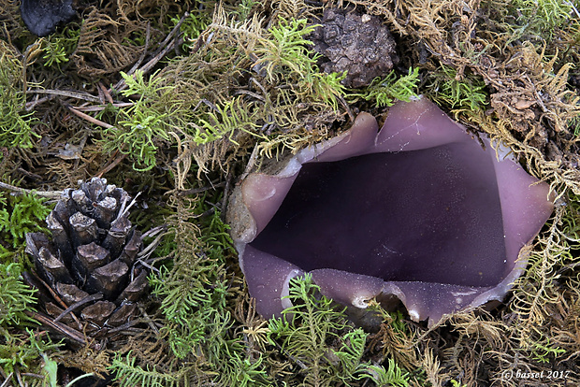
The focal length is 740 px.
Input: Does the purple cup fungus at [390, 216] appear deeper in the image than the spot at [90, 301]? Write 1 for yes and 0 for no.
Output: 1
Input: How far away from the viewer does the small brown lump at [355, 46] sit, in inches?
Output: About 7.3in.
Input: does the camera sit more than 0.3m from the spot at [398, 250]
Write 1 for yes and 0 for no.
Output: 0
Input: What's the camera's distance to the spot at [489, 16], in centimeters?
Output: About 19.5cm.
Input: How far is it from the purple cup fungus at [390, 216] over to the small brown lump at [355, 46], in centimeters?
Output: About 5.3cm.
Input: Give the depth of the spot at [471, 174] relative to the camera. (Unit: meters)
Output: About 0.203m.
